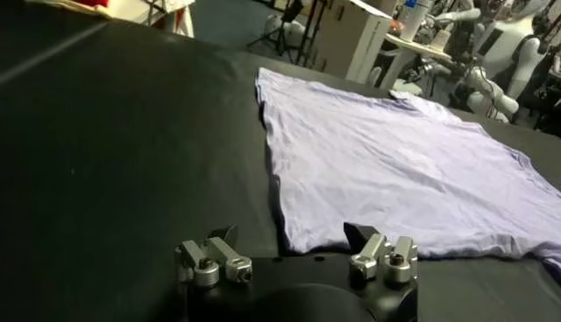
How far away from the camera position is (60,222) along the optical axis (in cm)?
21.5

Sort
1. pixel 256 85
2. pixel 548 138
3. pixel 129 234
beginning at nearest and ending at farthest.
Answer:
pixel 129 234 → pixel 256 85 → pixel 548 138

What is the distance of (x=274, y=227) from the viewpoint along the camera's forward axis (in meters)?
0.271

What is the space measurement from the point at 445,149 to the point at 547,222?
17.3cm

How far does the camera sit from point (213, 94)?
1.418 feet

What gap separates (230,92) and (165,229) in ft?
0.892

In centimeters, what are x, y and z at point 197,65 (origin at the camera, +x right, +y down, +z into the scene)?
(-14.3, -16.7, 49.3)

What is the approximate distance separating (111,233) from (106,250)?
15 mm

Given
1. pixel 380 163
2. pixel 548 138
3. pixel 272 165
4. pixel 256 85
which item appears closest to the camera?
pixel 272 165

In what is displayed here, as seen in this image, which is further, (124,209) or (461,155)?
(461,155)

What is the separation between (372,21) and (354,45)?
0.402ft

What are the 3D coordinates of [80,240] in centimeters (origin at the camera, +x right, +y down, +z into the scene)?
(-14.7, 5.7, 20.9)

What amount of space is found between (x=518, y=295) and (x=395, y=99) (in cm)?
44.6

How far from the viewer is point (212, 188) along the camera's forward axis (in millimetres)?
286

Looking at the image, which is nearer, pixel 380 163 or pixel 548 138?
pixel 380 163

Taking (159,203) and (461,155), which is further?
(461,155)

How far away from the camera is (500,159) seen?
54.1cm

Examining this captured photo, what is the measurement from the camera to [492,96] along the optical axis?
181.3 cm

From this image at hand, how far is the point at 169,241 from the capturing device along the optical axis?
0.229m

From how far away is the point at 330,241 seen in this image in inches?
10.40

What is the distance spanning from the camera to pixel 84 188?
9.58 inches

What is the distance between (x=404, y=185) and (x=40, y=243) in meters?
0.380

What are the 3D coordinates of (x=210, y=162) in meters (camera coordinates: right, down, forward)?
(-0.076, 0.000, 0.315)
